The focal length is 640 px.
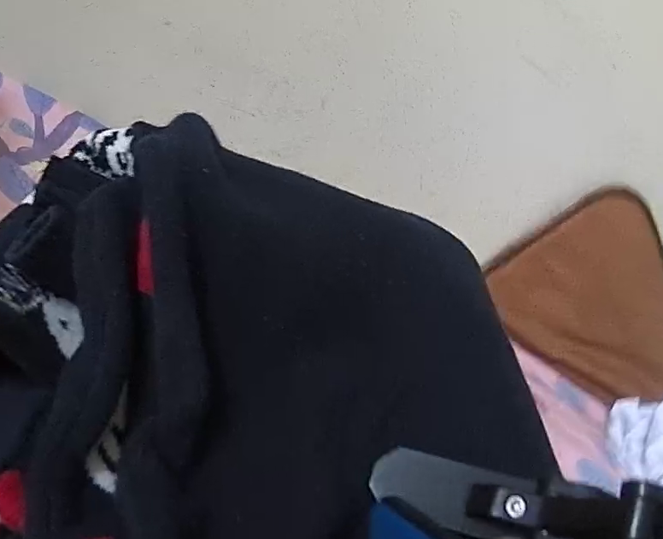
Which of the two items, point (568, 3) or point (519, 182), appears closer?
point (568, 3)

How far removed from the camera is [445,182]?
0.511 m

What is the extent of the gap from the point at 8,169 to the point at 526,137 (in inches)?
15.44

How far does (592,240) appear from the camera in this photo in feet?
1.830

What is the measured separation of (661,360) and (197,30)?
590 millimetres

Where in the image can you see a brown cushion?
(600, 304)

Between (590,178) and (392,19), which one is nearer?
(392,19)

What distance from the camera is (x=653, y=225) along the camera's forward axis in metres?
0.570

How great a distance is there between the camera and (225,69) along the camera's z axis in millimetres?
430

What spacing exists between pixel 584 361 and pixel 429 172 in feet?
0.893

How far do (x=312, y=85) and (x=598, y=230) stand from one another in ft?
0.961

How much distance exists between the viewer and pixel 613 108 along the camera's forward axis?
0.516 meters

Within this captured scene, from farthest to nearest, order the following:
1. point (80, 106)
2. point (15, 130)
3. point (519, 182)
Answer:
point (519, 182) > point (80, 106) > point (15, 130)

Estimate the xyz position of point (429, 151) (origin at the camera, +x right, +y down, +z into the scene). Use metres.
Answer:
(0.078, -0.093, 0.495)

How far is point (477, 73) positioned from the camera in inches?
18.68

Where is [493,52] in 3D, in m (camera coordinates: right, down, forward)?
(0.130, -0.170, 0.470)

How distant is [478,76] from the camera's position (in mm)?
475

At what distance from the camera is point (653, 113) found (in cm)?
52.8
